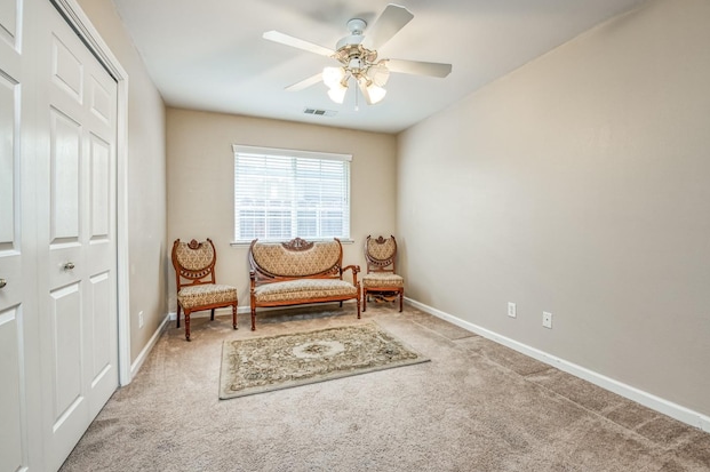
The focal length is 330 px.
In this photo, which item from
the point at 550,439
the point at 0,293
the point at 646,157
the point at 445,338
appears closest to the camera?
the point at 0,293

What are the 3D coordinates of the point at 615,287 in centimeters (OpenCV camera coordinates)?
(178, 35, 227)

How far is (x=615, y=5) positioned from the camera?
2.11 metres

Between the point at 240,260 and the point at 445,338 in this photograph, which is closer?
the point at 445,338

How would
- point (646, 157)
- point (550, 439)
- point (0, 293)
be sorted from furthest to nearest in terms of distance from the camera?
point (646, 157) → point (550, 439) → point (0, 293)

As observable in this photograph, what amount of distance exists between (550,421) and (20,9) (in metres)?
3.09

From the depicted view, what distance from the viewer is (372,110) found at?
4.07 meters

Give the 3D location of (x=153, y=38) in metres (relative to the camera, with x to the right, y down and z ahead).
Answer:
(-1.52, -1.50, 2.53)

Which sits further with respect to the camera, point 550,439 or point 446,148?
point 446,148

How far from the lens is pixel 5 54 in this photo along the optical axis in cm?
114

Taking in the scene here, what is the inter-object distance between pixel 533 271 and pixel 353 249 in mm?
2585

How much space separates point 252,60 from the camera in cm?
284

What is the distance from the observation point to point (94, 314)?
6.32ft

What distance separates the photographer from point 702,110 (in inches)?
72.5

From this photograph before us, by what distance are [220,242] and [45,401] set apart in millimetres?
2965

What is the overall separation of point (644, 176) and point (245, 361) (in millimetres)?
3158

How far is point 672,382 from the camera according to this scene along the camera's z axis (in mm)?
1977

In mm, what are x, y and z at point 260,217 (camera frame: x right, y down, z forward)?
(-1271, -246, 4487)

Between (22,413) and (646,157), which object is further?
(646,157)

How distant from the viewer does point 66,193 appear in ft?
5.28

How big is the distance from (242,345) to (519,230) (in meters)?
2.76

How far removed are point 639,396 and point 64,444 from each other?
10.5ft

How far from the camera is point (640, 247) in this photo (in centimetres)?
213
